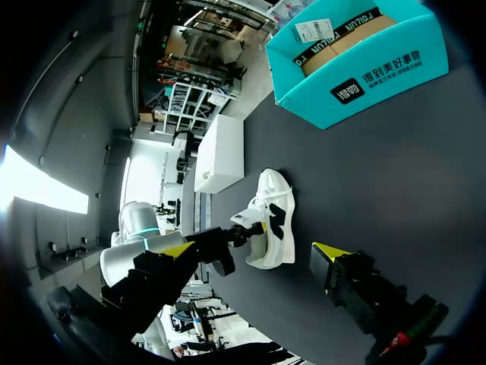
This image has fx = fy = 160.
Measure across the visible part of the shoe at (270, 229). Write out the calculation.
Physical size ≈ 26.8 cm
Edge pixels: (270, 169), (270, 268)
Size in pixels = 268 - 169 = 99 px
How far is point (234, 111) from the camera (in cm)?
311.7
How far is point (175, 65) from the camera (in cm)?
224.3
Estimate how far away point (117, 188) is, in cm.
350.1
